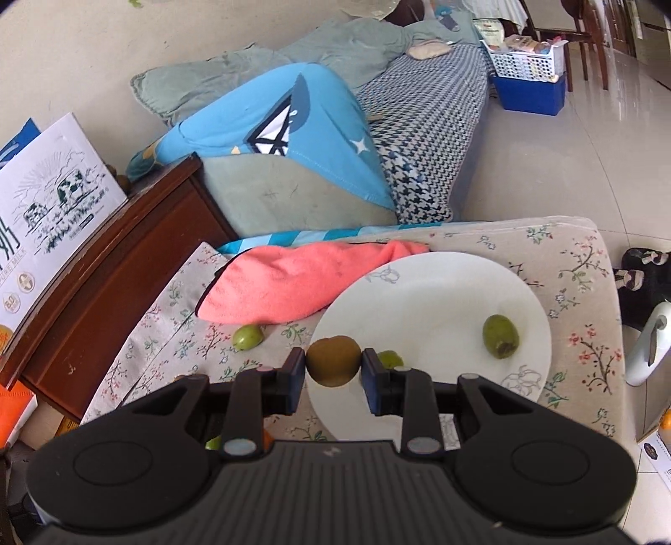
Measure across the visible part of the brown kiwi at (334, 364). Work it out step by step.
True span ≈ 2.2 cm
Endpoints: (330, 337), (338, 386)
Span in pixels = sqrt((338 - 330)^2 + (386 - 337)^2) = 50 px
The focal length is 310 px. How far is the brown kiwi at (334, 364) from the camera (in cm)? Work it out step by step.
Depth = focal length * true span / span in pixels = 310 * 2.2 / 50 = 13.6 cm
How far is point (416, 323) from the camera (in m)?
0.268
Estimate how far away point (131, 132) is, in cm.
66.6
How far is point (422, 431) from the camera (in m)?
0.063
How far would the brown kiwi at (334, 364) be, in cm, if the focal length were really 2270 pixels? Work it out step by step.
Depth = focal length * true span / span in pixels = 2270 * 2.2 / 50 = 99.9 cm
